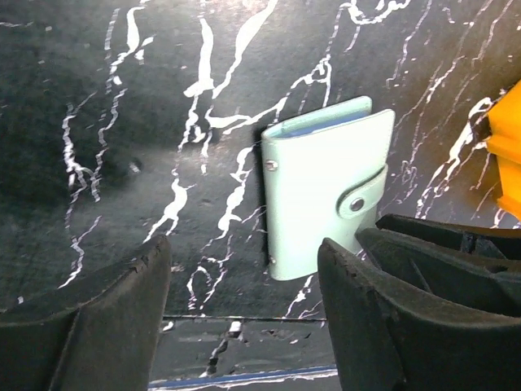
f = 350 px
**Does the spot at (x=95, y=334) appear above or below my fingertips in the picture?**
below

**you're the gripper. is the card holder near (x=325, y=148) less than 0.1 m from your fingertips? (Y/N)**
Y

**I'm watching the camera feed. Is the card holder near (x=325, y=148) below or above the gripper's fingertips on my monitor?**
above

